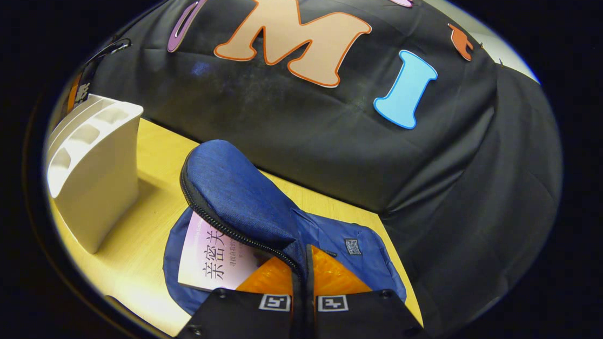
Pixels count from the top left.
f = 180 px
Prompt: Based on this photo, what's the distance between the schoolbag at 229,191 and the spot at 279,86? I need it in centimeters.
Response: approx. 42.4 cm

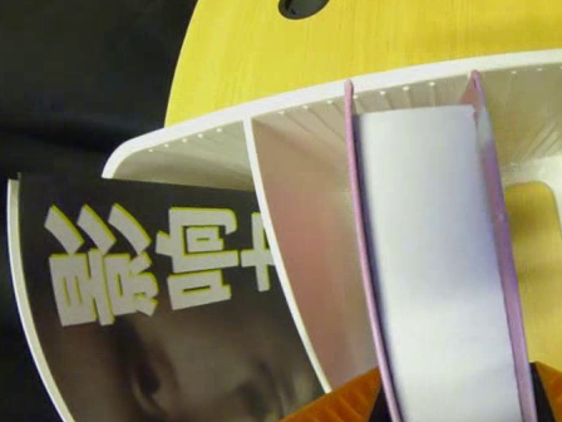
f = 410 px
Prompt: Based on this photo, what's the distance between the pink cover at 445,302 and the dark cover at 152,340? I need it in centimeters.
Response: approx. 11.8 cm

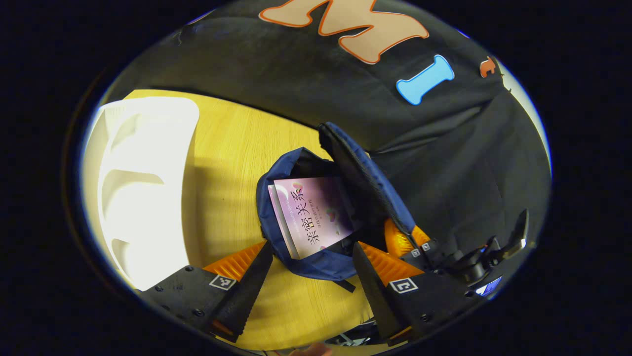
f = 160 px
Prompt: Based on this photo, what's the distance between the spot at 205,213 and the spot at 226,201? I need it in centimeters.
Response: approx. 5.4 cm

